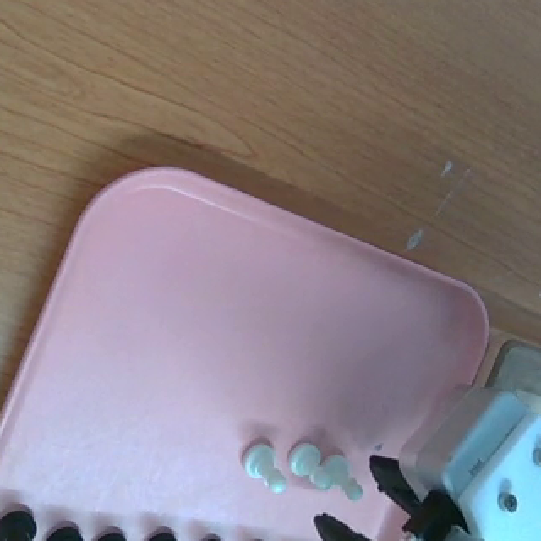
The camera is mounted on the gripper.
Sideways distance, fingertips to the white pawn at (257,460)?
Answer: Right by 0.5 cm.
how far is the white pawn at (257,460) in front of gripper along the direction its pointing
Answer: ~14.9 cm.
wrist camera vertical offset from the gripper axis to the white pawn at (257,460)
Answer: Down by 16.0 cm.
